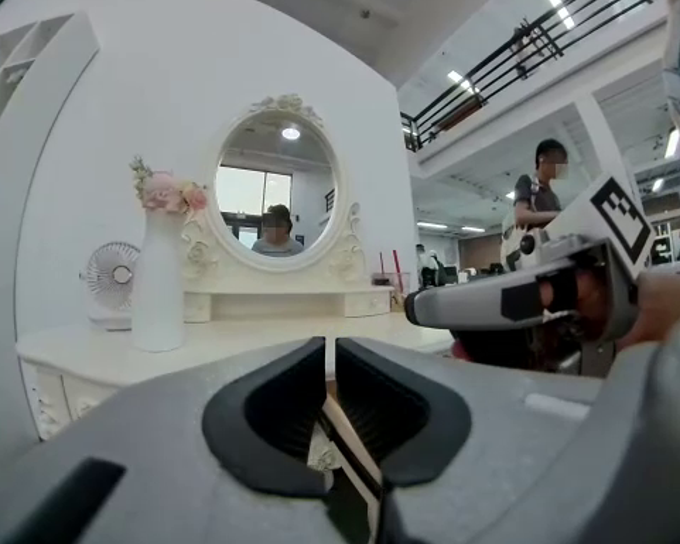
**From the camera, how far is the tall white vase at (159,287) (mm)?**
around 280 mm

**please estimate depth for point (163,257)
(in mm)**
around 285 mm

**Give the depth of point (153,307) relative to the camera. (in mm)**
around 274 mm

